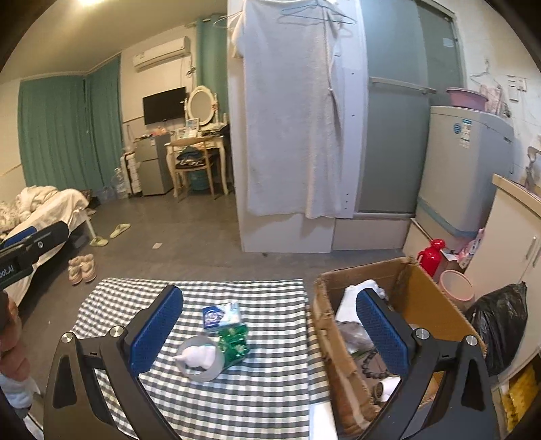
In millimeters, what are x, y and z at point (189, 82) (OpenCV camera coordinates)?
(-1063, -1902, 2110)

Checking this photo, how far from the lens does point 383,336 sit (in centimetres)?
7.4

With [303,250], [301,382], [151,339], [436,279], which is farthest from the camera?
[303,250]

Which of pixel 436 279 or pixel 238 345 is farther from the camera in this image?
pixel 436 279

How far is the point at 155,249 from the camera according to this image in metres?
1.463

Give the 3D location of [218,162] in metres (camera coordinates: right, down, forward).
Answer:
(-0.595, -0.746, 2.271)

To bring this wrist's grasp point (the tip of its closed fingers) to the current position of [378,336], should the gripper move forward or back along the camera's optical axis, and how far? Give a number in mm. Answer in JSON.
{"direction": "back", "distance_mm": 50}

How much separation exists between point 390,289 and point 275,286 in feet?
0.857

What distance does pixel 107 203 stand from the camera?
249.6cm

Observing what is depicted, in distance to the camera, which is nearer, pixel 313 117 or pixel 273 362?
pixel 273 362

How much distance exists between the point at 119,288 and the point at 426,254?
1279 mm

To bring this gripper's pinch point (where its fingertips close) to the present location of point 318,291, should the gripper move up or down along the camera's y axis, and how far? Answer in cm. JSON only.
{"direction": "down", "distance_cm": 7.1}

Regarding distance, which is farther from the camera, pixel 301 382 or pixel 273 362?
pixel 273 362

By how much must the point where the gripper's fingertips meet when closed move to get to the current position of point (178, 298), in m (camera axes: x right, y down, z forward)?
(-0.050, 0.002, -0.029)

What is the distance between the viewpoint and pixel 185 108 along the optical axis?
2.215 m

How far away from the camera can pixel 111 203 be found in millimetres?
2458

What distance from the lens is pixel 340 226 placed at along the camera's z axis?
131.3cm

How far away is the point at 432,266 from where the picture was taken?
2.753 ft

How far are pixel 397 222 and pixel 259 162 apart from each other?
39.96 inches

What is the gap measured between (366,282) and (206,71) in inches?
112.83

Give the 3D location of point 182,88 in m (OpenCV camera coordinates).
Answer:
(-1.138, -1.813, 2.107)

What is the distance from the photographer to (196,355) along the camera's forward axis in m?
0.266

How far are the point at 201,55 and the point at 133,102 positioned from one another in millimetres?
1273

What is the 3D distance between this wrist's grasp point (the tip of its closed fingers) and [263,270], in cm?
114.9

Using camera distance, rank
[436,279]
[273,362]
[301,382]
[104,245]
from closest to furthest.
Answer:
1. [301,382]
2. [273,362]
3. [436,279]
4. [104,245]

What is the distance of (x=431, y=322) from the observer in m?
0.283

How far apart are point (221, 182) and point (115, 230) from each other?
1339mm
